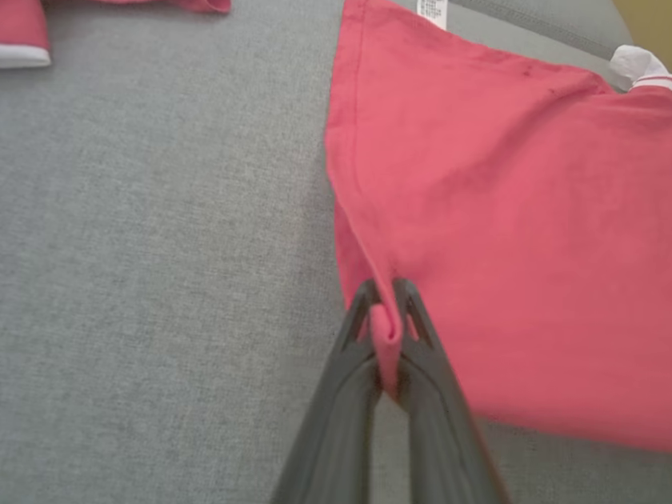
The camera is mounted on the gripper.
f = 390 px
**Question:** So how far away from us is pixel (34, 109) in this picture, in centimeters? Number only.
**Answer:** 20.6

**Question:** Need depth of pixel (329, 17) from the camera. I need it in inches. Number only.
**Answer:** 11.8

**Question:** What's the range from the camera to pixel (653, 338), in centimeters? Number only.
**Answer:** 18.7

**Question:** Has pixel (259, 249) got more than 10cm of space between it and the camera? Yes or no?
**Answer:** yes

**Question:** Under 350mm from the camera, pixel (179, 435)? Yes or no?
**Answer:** yes

